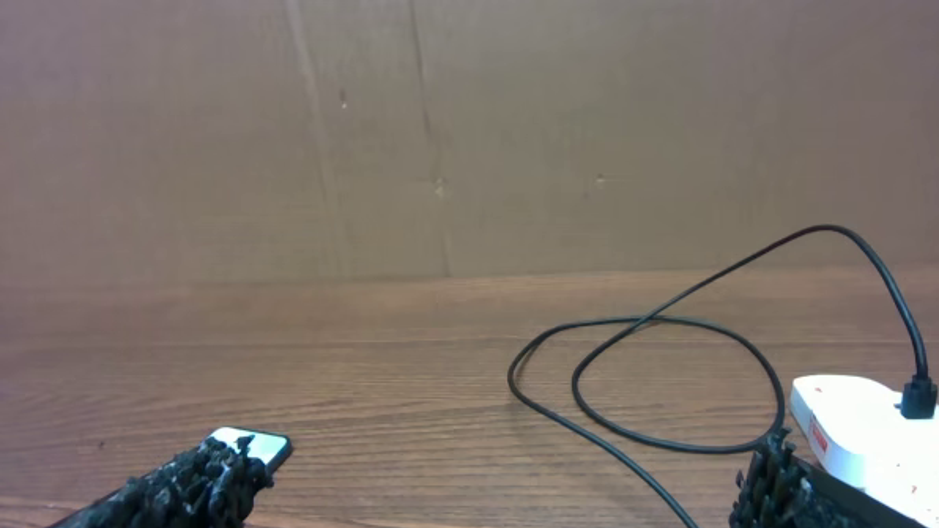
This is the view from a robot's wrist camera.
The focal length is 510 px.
Query: Tell me how far the end effector's fingertips are from the black plug located at (917, 401). Answer in millimetres. Roughly is fine.
Result: 289 millimetres
